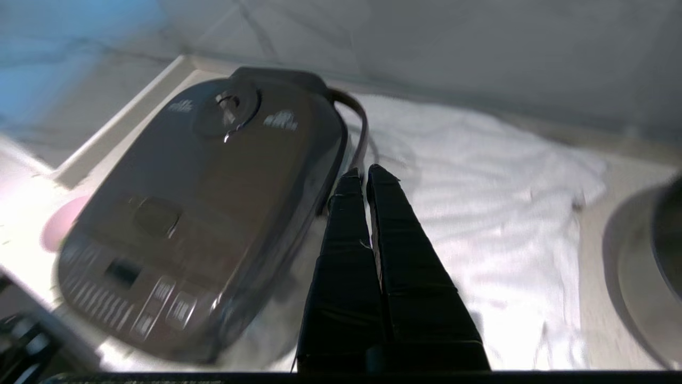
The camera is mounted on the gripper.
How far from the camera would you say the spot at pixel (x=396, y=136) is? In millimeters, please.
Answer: around 580 millimeters
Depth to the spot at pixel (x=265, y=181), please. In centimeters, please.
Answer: around 32.9 centimeters
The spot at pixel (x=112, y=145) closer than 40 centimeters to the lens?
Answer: no
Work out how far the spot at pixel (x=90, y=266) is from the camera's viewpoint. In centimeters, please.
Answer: around 33.8 centimeters
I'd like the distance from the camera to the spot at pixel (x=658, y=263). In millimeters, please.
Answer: around 310 millimeters
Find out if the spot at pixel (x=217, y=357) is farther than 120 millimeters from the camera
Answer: yes
